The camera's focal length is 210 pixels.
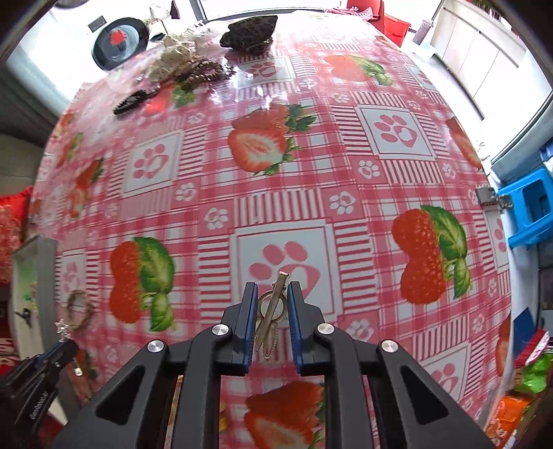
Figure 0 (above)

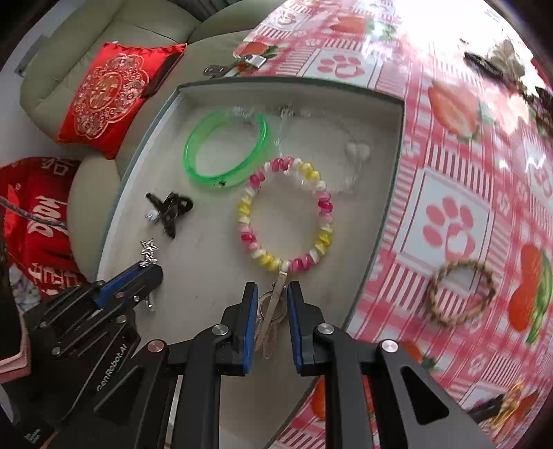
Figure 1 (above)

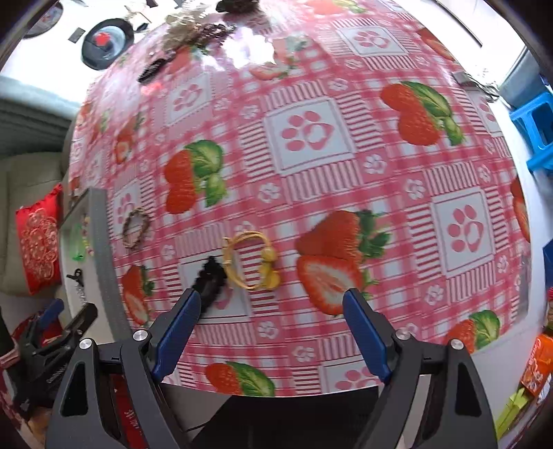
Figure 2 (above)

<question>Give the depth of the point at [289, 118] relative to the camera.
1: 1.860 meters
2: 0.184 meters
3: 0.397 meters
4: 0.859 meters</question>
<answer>2</answer>
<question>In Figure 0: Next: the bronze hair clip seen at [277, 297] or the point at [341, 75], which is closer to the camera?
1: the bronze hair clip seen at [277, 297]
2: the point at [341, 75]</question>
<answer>1</answer>
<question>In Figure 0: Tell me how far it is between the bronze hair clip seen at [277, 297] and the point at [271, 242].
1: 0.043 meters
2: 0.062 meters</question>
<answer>1</answer>
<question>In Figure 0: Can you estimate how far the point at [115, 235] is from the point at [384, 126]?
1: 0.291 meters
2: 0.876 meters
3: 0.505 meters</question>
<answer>1</answer>
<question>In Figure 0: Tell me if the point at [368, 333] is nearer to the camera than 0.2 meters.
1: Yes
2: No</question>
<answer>1</answer>
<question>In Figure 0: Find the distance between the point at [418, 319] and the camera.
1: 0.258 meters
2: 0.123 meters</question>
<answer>2</answer>
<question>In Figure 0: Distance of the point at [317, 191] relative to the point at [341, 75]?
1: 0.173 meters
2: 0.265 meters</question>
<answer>1</answer>
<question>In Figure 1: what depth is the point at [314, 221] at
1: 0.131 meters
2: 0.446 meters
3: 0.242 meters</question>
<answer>1</answer>
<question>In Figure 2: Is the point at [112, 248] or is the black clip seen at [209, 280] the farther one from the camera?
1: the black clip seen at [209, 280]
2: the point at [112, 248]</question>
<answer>2</answer>
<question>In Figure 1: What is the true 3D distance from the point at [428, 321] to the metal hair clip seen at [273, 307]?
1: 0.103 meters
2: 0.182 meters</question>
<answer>1</answer>
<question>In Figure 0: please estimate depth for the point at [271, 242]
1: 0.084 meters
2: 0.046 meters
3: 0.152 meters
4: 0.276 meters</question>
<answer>3</answer>
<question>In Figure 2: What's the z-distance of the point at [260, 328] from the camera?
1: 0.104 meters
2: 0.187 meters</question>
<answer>2</answer>
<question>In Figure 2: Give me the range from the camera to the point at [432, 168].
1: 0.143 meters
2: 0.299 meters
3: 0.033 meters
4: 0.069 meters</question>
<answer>1</answer>
